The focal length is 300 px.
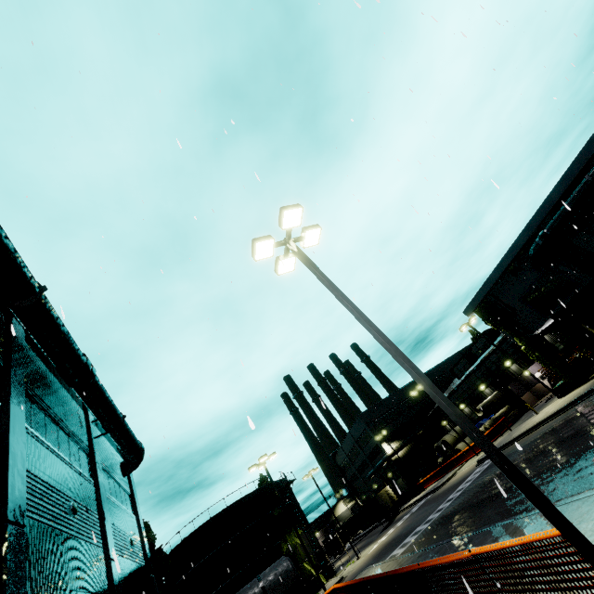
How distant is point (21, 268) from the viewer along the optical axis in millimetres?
9320

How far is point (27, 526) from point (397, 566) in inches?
715

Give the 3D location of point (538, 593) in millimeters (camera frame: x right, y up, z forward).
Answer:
(5091, -6244, 6254)

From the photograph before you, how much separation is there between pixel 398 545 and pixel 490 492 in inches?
446

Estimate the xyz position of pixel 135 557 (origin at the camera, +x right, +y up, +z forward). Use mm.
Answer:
(-9202, -14792, 16875)

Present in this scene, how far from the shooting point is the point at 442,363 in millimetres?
67812

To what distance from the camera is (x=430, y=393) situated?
615 cm

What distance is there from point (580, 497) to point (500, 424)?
112 ft

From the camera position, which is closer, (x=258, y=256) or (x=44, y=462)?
(x=258, y=256)

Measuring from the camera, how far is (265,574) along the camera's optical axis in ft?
36.6

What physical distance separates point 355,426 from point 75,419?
53.4 m

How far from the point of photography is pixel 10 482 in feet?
25.6

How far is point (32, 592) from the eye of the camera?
756 cm

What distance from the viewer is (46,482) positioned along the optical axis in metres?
10.1

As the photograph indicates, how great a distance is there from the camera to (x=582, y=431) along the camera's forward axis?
49.2 feet

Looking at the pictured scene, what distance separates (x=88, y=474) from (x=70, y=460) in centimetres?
227

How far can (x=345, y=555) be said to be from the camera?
51344mm

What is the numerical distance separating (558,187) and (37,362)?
3339 cm

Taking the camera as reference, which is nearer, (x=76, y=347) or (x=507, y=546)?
(x=507, y=546)

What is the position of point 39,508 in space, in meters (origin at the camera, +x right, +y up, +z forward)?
(-7.93, -6.50, 9.15)

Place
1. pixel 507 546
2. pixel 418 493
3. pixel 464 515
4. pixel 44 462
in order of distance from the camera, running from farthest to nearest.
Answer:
pixel 418 493 > pixel 464 515 > pixel 44 462 > pixel 507 546

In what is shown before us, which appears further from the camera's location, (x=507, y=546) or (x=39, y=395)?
(x=39, y=395)

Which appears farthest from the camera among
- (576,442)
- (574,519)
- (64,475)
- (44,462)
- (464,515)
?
(464,515)
